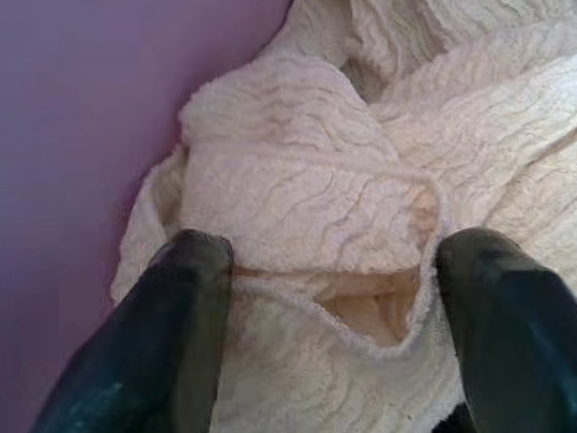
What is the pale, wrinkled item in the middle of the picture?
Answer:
It is a piece of cream-coloured fabric with a crinkled texture.
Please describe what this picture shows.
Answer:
The picture shows a crumpled, cream-coloured textured cloth between two dark gripper fingers, with a plain purple surface on the left.
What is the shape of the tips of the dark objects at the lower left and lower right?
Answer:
The tips are rounded.
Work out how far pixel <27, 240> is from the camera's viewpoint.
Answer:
9 centimetres
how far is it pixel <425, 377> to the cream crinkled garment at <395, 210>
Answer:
3 centimetres
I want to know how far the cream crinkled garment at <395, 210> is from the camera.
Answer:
9 centimetres
